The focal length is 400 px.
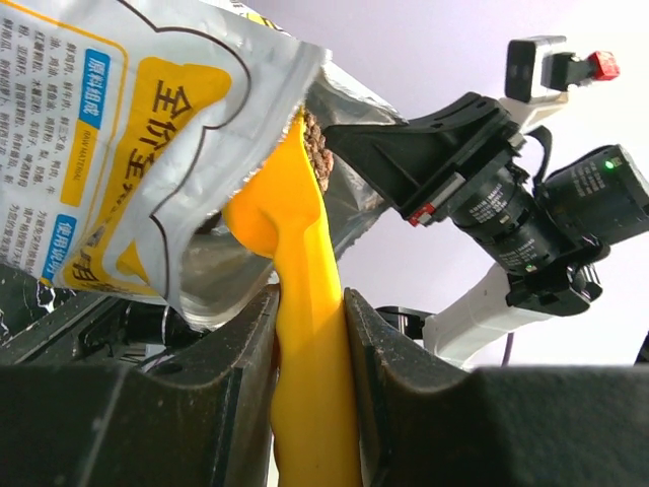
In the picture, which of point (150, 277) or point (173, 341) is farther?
point (173, 341)

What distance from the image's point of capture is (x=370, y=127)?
281mm

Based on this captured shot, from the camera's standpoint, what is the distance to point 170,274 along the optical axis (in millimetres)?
180

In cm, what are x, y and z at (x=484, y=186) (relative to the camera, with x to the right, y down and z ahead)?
(12.0, -4.4, 28.5)

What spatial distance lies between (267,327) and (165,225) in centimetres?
9.6

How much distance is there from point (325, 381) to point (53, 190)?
195mm

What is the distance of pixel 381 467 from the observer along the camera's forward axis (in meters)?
0.069

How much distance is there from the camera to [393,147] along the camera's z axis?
0.283 meters

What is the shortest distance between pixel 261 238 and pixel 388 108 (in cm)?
16.5

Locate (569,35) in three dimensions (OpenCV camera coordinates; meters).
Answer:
(0.402, -0.338, 0.625)

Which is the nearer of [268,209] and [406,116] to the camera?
[268,209]

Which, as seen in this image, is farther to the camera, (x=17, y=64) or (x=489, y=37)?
(x=489, y=37)

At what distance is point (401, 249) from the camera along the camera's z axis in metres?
0.776

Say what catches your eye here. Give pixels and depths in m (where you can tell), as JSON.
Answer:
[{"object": "bag", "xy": [143, 132]}, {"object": "yellow handle", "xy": [309, 345], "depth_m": 0.117}]

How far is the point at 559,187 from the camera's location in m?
0.295

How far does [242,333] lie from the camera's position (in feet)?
0.317

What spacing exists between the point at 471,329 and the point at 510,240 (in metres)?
0.172

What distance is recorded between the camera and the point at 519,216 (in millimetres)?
307
